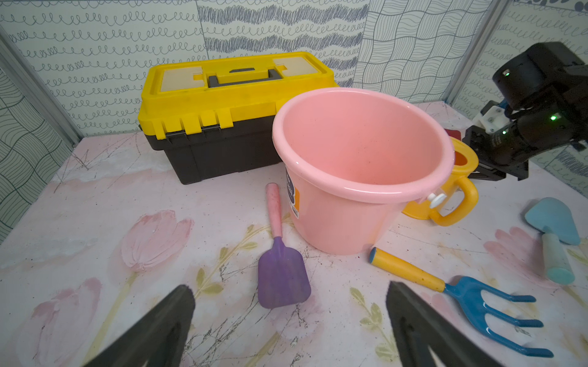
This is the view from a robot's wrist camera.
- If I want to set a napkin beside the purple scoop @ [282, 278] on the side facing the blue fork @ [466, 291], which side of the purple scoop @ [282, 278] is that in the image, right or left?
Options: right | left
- right
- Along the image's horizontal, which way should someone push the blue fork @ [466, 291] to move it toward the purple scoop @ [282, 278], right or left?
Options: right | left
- left
